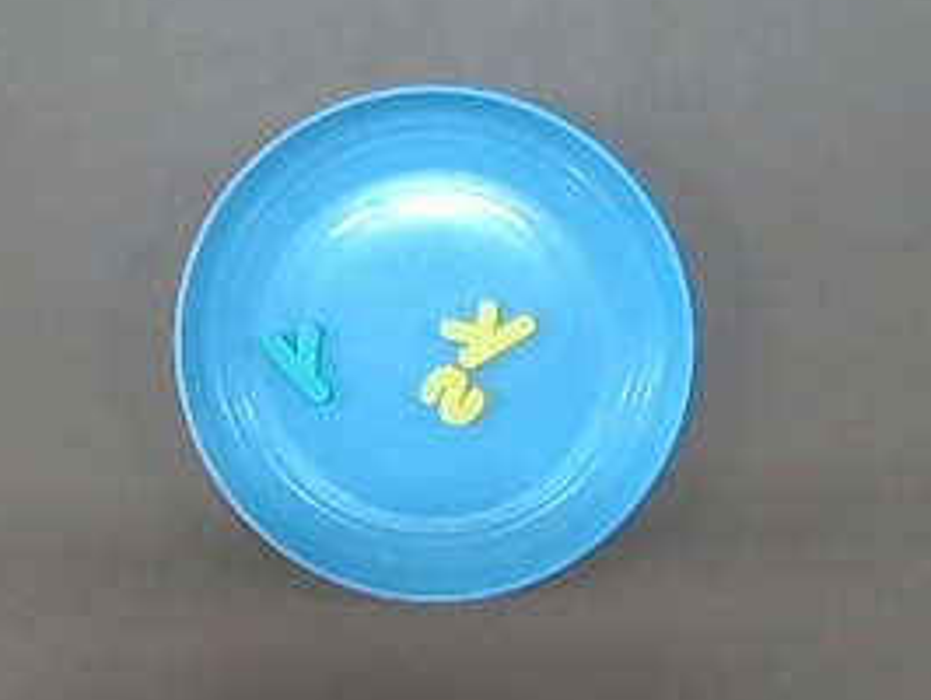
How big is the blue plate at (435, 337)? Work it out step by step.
Actual span ≈ 19.6 cm
Edges: (176, 344), (691, 344)
Span in the image = 691 - 176 = 515 px
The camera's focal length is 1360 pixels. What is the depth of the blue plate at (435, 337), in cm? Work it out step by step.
Distance from the camera = focal length × actual span / span in the image = 1360 × 19.6 / 515 = 51.8 cm
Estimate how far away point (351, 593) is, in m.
0.553
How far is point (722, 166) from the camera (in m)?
0.530
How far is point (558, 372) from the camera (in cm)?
53.3
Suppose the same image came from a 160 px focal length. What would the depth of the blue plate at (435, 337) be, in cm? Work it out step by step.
Distance from the camera = focal length × actual span / span in the image = 160 × 19.6 / 515 = 6.1 cm
